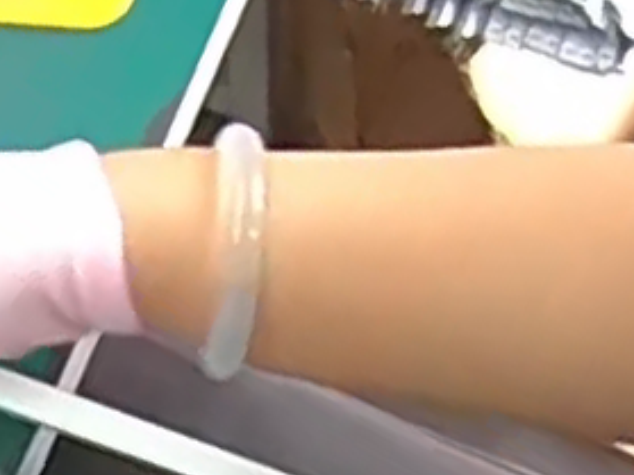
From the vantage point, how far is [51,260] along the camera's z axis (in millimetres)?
401

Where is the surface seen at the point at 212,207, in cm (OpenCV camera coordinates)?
(-3.1, -0.9, 42.5)

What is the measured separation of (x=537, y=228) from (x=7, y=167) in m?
0.157

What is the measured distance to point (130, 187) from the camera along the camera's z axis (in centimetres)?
41.3

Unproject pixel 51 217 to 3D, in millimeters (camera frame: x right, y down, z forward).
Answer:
(-74, -6, 405)

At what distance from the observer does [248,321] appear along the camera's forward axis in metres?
0.425

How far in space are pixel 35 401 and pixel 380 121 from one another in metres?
0.738

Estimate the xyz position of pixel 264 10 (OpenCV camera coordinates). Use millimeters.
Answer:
(-45, -195, 1238)

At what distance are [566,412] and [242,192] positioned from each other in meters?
0.122

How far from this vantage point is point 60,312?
1.374 feet

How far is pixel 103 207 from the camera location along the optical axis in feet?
1.329

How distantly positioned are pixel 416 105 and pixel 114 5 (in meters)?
0.583

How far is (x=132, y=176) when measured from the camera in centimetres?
41.7

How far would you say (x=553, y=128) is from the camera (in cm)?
87.6

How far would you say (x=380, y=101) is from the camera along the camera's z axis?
3.724 ft

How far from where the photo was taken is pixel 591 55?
77.6cm
